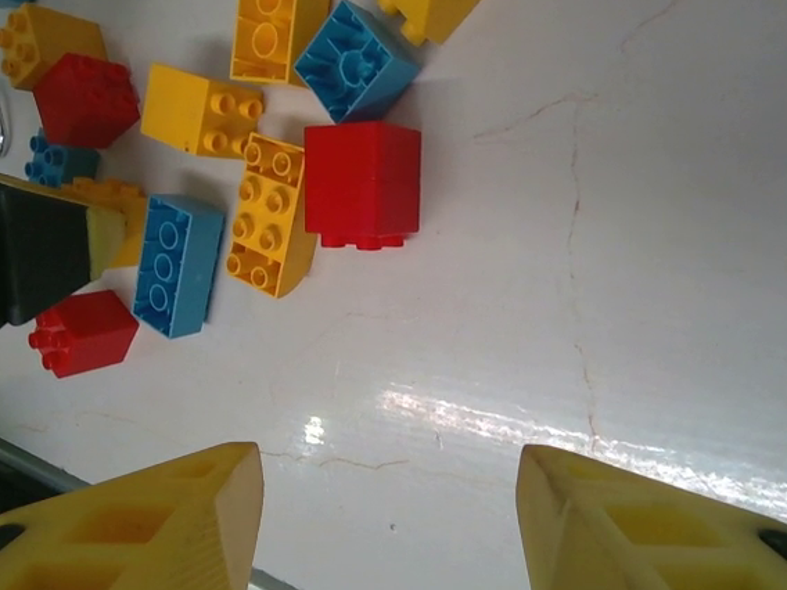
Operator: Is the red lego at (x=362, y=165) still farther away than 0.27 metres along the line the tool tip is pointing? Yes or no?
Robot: No.
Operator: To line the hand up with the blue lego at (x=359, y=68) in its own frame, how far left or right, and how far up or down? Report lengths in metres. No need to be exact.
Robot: Left: 0.01 metres, up: 0.05 metres.
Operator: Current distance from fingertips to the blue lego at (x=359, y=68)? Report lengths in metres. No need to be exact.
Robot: 0.16 metres.
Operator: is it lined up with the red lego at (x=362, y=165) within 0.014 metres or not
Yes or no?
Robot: No.
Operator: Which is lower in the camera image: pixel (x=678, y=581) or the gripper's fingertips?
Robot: Pixel (x=678, y=581).
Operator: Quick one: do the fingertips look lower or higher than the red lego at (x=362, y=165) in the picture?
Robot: Lower.
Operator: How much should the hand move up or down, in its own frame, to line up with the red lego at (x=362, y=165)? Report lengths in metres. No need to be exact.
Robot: Up: 0.02 metres.
